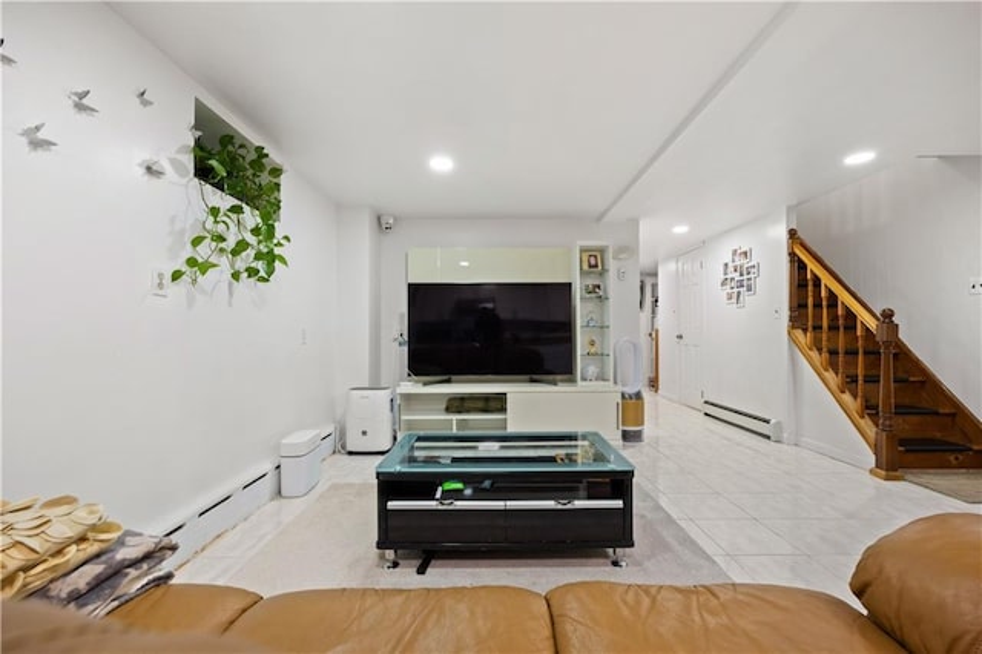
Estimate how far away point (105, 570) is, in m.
0.924
